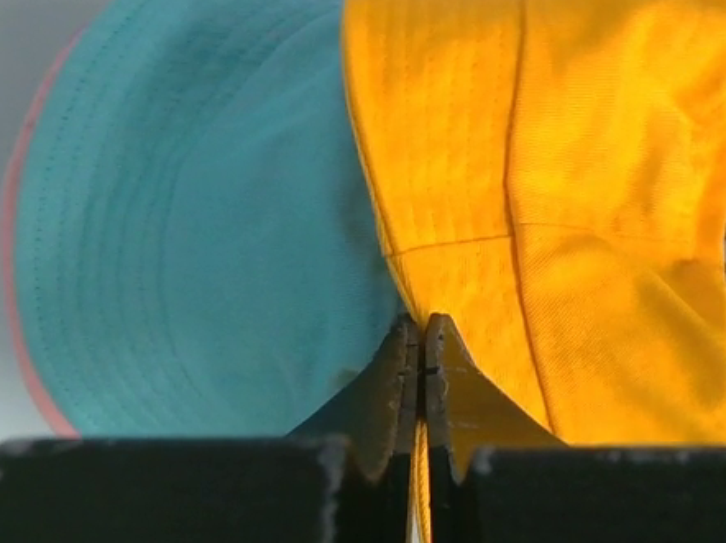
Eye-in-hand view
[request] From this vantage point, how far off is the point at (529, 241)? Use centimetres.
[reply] about 15.4 cm
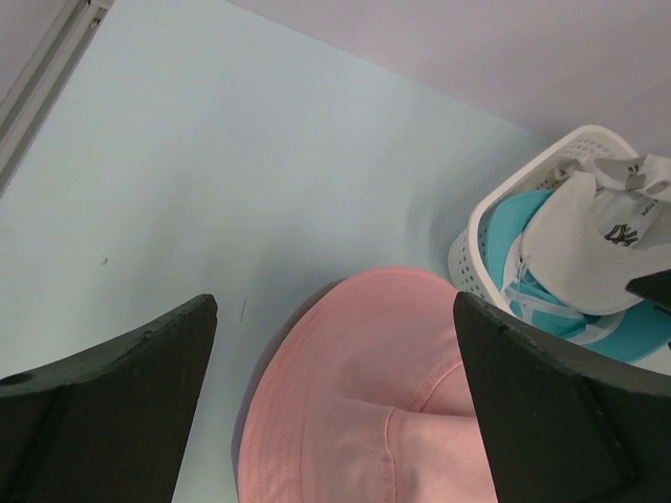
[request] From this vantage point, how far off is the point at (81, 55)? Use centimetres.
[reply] about 45.2 cm
